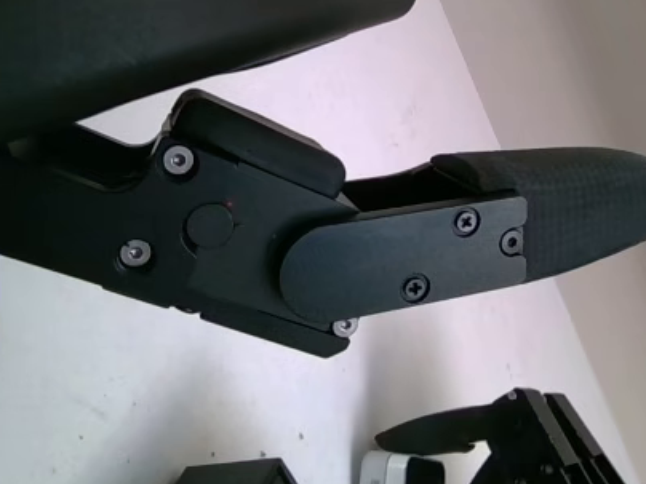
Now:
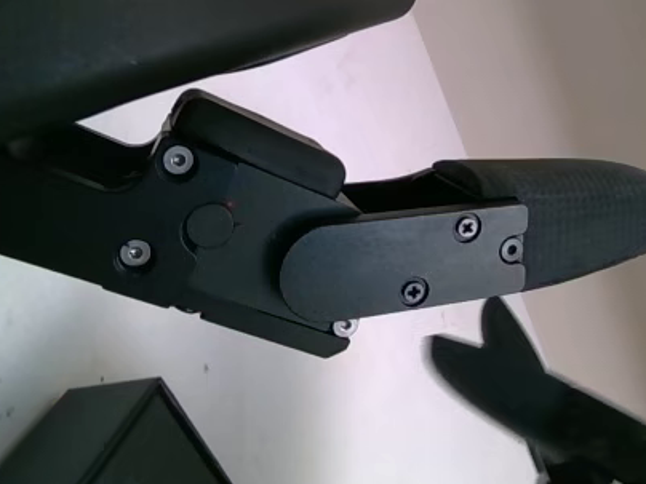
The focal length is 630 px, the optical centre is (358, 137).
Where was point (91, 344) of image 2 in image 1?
[203, 419]
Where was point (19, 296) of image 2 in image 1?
[141, 377]
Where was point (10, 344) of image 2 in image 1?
[135, 424]
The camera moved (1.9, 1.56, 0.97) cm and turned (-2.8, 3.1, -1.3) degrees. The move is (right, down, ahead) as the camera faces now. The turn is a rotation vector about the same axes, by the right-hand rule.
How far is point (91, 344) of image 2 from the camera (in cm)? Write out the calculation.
Same point in image 1: (203, 419)
Lens distortion: small
Corrected for the turn = (203, 419) rotated by (2.8, -3.1, 1.3) degrees = (164, 383)
Parallax in x = 164 - 91 = 73 px
Pixels from centre = 164 - 358 = -194 px
Depth = (focal length * move right - pixels from centre * move ahead) / parallax = (630 * 1.9 - (-194) * 0.97) / 73 = (1197 - (-188.18)) / 73 = 1385.18 / 73 = 19.0 cm
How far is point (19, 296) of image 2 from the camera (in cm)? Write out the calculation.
Same point in image 1: (141, 377)
Lens distortion: small
Corrected for the turn = (141, 377) rotated by (2.8, -3.1, 1.3) degrees = (101, 342)
Parallax in x = 101 - 19 = 82 px
Pixels from centre = 101 - 358 = -257 px
Depth = (focal length * move right - pixels from centre * move ahead) / parallax = (630 * 1.9 - (-257) * 0.97) / 82 = (1197 - (-249.29)) / 82 = 1446.29 / 82 = 17.6 cm
